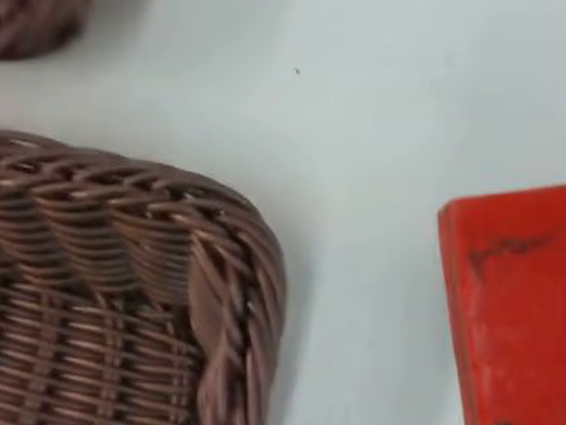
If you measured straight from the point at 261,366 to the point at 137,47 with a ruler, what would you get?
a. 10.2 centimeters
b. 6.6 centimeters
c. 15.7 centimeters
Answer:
c.
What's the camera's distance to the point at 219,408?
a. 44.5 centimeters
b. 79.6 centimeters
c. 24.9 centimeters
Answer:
c.
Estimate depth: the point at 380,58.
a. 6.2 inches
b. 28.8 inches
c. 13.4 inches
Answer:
c.
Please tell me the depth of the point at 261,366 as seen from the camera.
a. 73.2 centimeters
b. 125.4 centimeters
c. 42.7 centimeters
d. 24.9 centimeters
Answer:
d.
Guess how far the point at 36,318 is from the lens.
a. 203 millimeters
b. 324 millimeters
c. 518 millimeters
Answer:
b.
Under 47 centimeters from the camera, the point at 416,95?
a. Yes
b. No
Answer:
a.
